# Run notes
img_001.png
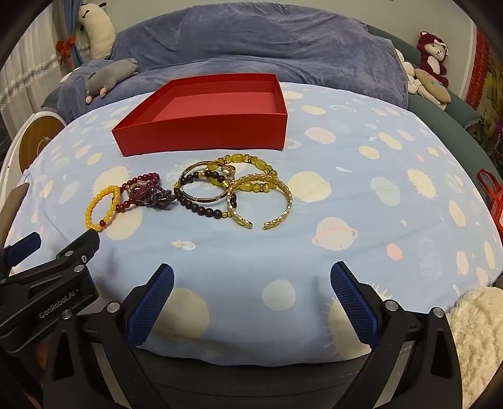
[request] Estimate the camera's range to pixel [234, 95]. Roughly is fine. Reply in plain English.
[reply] 371 mm or so.
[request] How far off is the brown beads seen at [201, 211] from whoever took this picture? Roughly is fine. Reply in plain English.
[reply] 176 mm or so.
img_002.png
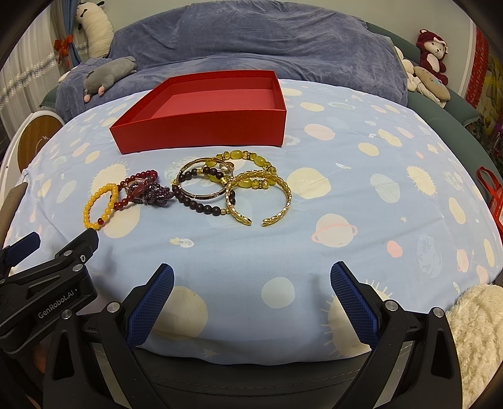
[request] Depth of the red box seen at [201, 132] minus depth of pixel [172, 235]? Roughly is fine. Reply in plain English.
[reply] About 59 mm further away.
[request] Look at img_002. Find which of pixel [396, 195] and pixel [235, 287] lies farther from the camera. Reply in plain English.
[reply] Pixel [396, 195], by depth.
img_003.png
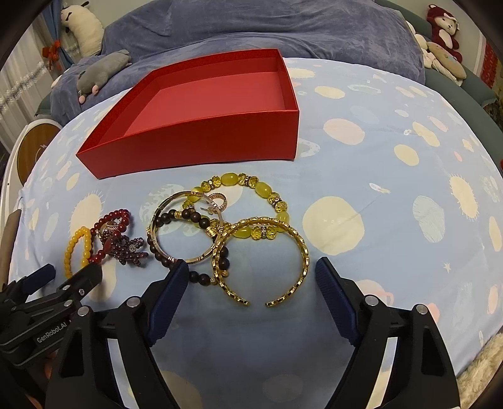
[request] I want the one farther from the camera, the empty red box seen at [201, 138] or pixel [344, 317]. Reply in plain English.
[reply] The empty red box seen at [201, 138], I'd say.
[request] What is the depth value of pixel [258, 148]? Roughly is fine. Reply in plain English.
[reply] Estimated at 156 mm.
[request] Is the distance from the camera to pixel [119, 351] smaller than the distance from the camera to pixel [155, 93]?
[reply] Yes.
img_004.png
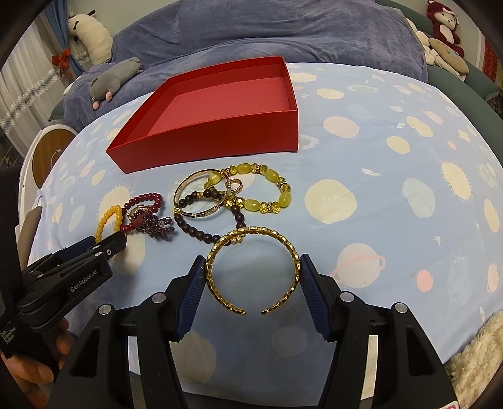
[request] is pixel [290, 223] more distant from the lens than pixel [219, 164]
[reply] No.
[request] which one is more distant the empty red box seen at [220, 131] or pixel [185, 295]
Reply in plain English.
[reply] My answer is the empty red box seen at [220, 131].
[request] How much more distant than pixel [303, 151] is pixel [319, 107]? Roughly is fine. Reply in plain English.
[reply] About 44 mm.
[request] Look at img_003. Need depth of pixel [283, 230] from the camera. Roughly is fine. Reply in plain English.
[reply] I'd estimate 133 mm.
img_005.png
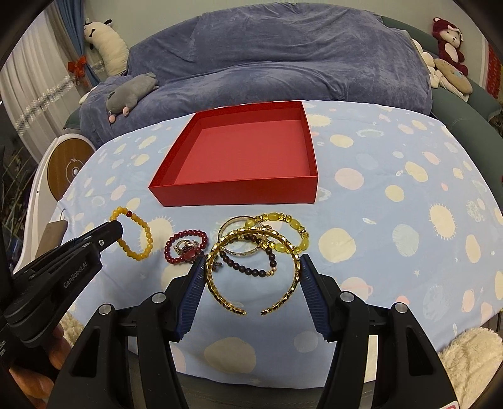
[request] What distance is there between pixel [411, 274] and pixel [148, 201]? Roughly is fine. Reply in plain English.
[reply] They're about 420 mm apart.
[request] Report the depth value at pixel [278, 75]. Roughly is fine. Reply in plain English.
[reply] Its depth is about 774 mm.
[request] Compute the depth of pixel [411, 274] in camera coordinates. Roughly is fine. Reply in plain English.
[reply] 169 mm, roughly.
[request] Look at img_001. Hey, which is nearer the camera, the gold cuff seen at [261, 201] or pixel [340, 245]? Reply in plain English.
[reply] The closer one is pixel [340, 245].
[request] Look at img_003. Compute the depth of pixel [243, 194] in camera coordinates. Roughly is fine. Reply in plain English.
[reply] About 154 mm from the camera.
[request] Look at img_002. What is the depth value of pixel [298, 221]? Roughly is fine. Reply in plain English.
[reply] 169 mm, roughly.
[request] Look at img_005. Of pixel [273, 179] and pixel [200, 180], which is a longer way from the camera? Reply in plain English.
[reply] The farther one is pixel [200, 180].
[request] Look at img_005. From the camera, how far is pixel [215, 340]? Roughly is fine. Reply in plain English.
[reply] 174 mm, roughly.
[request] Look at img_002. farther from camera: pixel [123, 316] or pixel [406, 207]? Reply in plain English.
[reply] That would be pixel [406, 207].
